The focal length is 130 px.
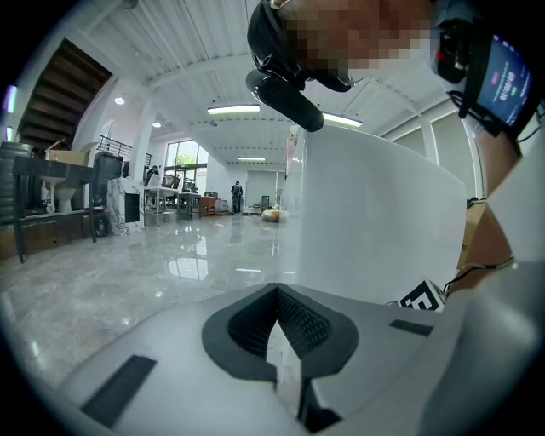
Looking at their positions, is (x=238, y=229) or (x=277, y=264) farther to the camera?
(x=238, y=229)

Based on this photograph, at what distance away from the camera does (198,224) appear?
2631 millimetres

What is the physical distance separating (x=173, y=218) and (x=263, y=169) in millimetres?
3968

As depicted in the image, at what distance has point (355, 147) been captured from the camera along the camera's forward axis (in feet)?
0.618

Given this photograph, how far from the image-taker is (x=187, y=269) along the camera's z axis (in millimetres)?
729

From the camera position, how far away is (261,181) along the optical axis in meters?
5.441

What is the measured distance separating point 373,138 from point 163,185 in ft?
12.523

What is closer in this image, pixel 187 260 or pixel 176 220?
pixel 187 260

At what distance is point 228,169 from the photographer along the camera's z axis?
5347 millimetres

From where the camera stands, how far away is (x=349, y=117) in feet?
8.130

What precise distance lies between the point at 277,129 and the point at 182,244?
372.6cm

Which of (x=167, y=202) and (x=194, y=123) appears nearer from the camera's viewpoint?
(x=194, y=123)

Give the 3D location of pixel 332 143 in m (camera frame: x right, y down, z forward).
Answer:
(0.099, -0.130, 0.192)

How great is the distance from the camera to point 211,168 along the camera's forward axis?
17.353 feet

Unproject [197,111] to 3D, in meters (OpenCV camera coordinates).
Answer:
(-1.999, -2.796, 2.472)

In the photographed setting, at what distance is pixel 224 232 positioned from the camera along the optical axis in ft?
6.408

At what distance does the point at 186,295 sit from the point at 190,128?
180.58 inches

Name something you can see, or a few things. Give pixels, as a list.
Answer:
- white ceiling [187,60]
